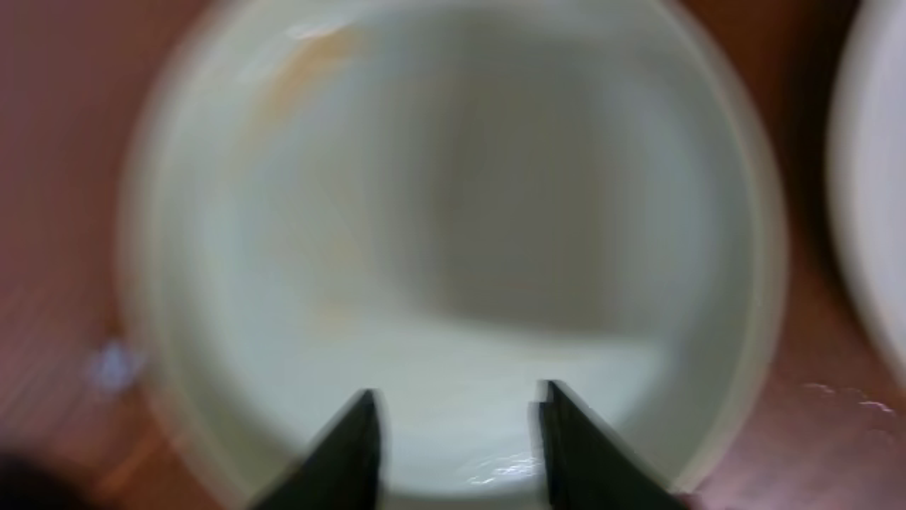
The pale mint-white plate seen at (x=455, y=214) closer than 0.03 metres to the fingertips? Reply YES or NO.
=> NO
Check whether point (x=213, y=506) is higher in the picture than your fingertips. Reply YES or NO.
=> NO
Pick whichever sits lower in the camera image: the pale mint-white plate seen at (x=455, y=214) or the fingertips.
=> the fingertips
